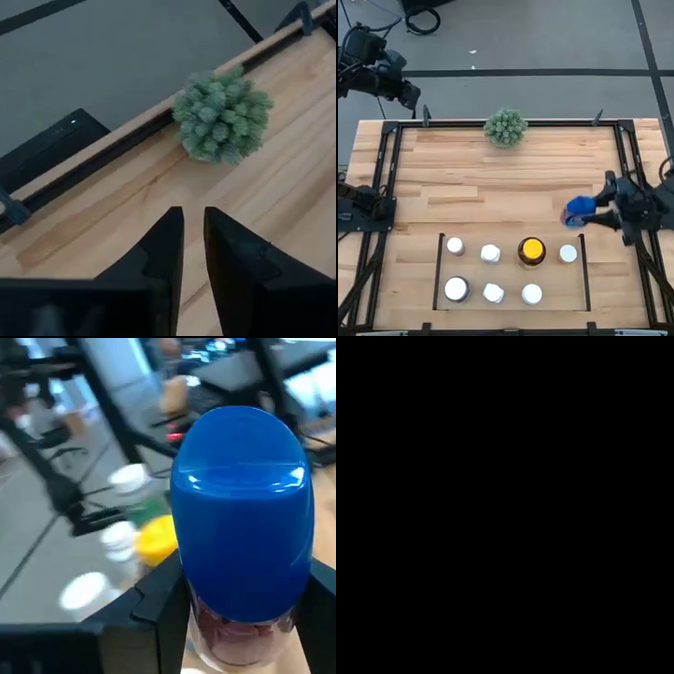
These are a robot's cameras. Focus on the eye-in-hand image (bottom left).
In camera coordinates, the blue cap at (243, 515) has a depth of 6.5 centimeters.
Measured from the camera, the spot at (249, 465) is 7.1 centimeters away.
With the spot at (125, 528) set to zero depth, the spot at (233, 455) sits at -30.6 centimeters.
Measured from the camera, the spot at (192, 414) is 116.7 centimeters away.
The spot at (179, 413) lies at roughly 124.3 centimeters from the camera.
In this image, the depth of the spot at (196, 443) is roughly 7.8 centimeters.
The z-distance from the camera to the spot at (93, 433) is 481.4 centimeters.
